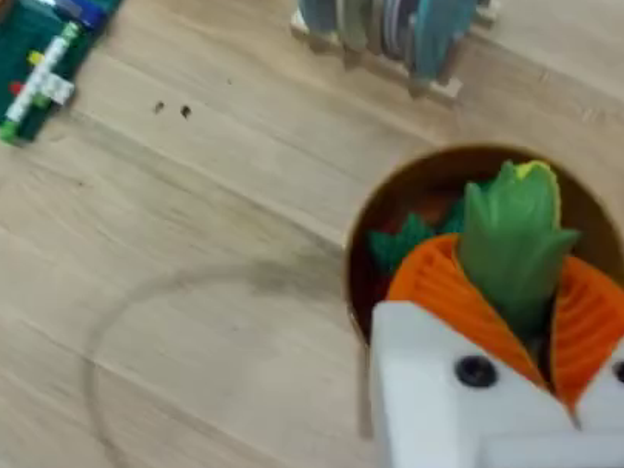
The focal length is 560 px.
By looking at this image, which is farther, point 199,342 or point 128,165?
point 128,165

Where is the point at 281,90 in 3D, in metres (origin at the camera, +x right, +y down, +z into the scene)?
(-0.021, -0.101, 0.397)

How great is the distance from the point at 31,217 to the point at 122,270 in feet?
0.237

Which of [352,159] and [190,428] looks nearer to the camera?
[190,428]

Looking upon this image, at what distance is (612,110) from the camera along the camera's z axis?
1.234 ft

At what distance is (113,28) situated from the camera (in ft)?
1.366

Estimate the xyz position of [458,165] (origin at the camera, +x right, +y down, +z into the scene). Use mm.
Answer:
(78, -36, 291)

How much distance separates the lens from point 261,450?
34.8 centimetres

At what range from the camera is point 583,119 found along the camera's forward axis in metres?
0.376

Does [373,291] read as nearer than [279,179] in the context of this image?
Yes

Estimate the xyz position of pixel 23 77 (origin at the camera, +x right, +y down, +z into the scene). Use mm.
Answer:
(-198, -108, 406)

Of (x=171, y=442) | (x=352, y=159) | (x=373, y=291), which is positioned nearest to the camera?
(x=373, y=291)

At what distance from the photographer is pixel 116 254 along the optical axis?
380 mm

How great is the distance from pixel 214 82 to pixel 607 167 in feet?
0.914

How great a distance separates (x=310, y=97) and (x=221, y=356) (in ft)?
0.606

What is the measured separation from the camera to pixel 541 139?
0.375m

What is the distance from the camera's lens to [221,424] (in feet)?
1.157

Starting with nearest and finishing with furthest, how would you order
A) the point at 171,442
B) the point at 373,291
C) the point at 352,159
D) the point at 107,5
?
the point at 373,291 < the point at 171,442 < the point at 352,159 < the point at 107,5

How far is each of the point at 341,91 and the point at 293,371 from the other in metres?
0.193

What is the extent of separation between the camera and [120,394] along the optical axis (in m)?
0.361

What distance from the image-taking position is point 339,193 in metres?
0.378

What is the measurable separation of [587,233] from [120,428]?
0.296 meters

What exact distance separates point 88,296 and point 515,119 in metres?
0.309
